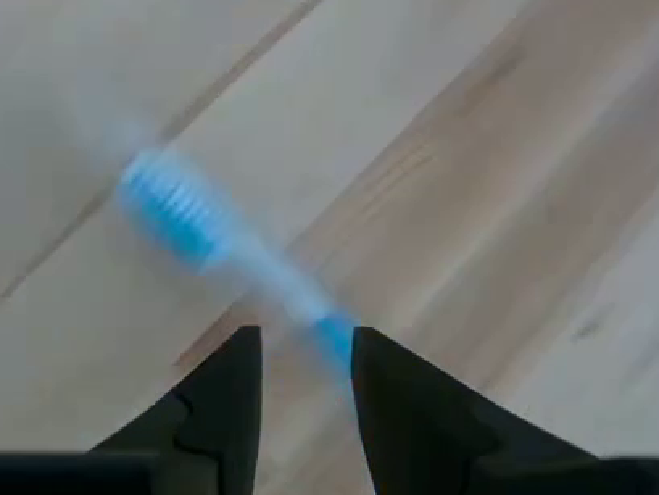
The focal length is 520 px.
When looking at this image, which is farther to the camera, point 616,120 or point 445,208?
point 616,120

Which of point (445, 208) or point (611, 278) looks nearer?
point (445, 208)

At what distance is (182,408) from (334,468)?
108 mm

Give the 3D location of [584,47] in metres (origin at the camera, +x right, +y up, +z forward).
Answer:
(0.090, 0.072, 0.202)

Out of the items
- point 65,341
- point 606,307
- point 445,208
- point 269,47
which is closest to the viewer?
point 65,341

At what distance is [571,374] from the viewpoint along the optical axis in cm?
19.6

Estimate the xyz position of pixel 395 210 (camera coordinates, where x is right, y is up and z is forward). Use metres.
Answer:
(0.020, 0.012, 0.172)

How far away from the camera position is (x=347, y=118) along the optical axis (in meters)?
0.166

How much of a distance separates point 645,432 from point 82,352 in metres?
0.202

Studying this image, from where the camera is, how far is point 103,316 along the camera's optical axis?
0.449ft

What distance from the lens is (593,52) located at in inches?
8.02

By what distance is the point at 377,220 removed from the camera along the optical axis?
0.169 metres

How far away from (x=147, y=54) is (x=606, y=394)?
0.195 metres

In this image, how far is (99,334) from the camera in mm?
136

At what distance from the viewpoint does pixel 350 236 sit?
6.51 inches

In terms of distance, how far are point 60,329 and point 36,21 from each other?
84mm

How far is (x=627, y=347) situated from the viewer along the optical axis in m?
0.206

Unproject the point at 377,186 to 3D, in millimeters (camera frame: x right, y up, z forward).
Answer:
(15, 19, 169)

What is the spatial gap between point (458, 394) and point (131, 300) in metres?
0.097

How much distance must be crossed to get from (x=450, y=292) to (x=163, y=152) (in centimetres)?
10.2

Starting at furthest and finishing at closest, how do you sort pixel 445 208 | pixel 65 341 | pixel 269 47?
pixel 445 208
pixel 269 47
pixel 65 341

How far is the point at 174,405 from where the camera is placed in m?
0.067

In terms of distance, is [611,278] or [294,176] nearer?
[294,176]
